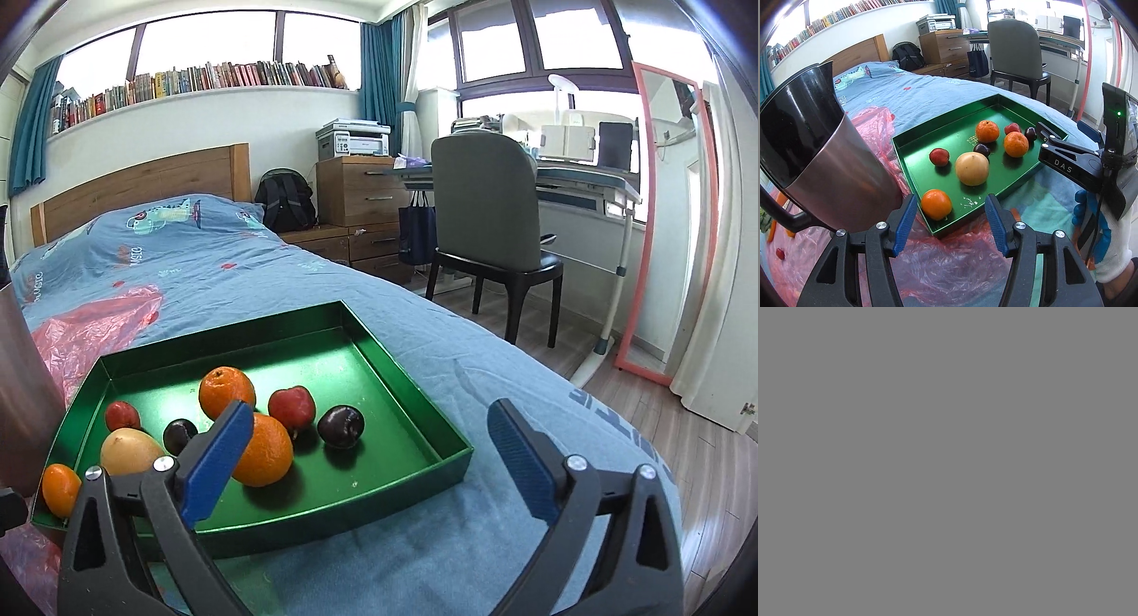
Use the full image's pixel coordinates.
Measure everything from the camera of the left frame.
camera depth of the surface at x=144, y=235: 90.9 cm
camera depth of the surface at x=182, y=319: 35.0 cm
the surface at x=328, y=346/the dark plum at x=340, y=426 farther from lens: The surface at x=328, y=346
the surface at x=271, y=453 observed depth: 14.0 cm
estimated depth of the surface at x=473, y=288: 186.8 cm
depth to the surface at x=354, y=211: 160.5 cm
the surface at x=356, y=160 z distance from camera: 148.7 cm
